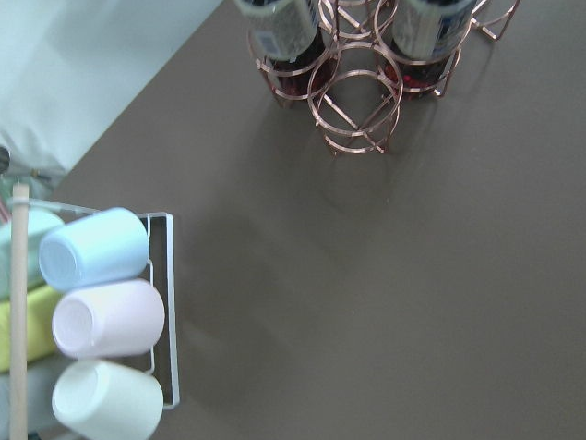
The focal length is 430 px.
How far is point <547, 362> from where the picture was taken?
410 mm
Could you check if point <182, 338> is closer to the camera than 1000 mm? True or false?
True
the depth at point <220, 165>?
513 mm
